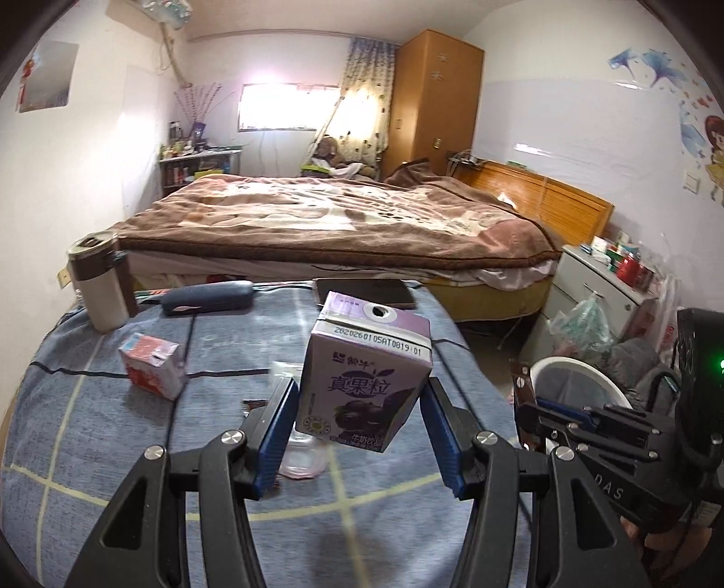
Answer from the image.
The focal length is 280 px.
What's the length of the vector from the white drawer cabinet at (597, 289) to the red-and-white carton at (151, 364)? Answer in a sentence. The distance is about 114.0 cm.
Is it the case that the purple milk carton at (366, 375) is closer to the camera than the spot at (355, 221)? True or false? true
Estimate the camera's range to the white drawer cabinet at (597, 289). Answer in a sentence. I'd estimate 69.9 cm.
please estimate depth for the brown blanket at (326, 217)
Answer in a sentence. Its depth is about 102.0 cm.
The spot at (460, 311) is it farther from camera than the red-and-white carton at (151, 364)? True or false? true
